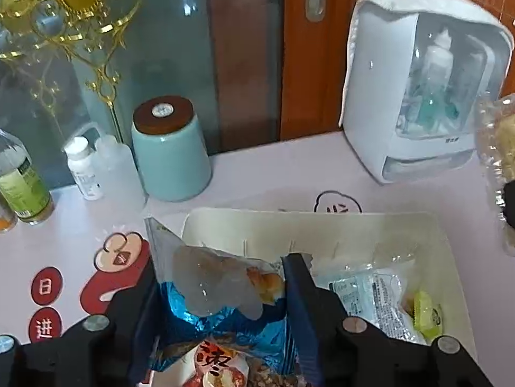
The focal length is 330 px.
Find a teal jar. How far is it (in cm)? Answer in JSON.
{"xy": [171, 150], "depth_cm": 43.7}
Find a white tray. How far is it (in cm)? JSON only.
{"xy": [329, 224], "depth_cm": 36.5}
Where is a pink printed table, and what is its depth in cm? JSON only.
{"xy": [12, 245], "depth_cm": 45.4}
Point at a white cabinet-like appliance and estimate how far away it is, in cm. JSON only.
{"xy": [424, 87], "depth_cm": 38.8}
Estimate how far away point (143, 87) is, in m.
0.50
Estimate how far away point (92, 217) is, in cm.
49.1
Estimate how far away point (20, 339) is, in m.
0.34
